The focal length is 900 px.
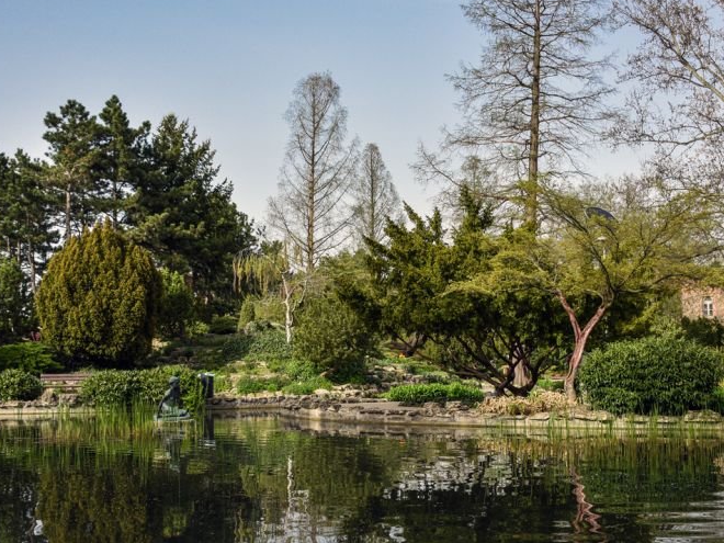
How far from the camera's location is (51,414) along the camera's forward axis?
21.0 meters

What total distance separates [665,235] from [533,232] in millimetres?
2682

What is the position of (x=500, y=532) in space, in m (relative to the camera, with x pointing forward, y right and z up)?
(6.98, 1.07, -2.00)

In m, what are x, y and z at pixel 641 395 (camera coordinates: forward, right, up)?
(15.12, 4.66, -2.07)

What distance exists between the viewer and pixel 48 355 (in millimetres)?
27235

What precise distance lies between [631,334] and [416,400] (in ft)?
16.9

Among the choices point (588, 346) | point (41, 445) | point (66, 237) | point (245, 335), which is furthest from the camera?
point (66, 237)

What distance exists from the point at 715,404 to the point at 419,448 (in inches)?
216

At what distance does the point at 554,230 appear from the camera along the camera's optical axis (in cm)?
1717

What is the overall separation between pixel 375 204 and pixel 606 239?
2314 centimetres

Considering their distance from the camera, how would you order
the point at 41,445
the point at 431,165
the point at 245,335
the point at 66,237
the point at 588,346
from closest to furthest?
the point at 41,445
the point at 588,346
the point at 431,165
the point at 245,335
the point at 66,237

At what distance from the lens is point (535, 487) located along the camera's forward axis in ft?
30.2

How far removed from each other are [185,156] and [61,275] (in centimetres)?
1632

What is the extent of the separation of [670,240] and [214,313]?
29.4 m

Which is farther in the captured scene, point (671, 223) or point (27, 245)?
point (27, 245)

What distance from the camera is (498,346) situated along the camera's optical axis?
21190 millimetres

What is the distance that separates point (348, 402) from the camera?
2056 cm

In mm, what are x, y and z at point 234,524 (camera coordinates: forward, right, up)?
(7583, -1064, -2109)

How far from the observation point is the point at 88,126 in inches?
1613

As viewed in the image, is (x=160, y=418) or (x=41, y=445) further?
(x=160, y=418)

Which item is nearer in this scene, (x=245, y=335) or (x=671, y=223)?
(x=671, y=223)

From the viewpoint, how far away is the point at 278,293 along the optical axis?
36982 millimetres

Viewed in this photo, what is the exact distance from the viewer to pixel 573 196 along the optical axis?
1596cm
